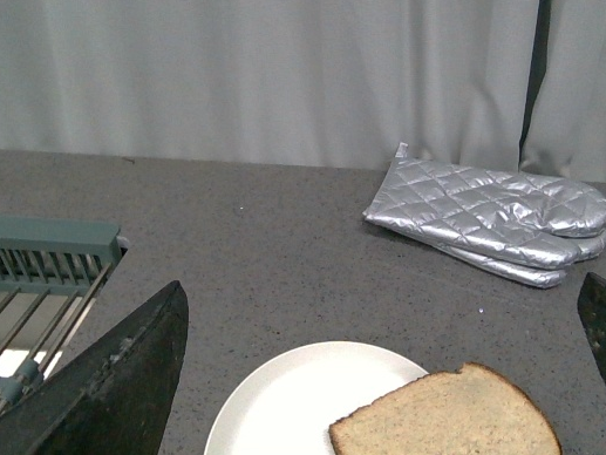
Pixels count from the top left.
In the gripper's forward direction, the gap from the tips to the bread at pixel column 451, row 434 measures 0.118 m.
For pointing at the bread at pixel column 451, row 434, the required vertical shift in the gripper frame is down.
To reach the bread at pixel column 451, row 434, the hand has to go right.
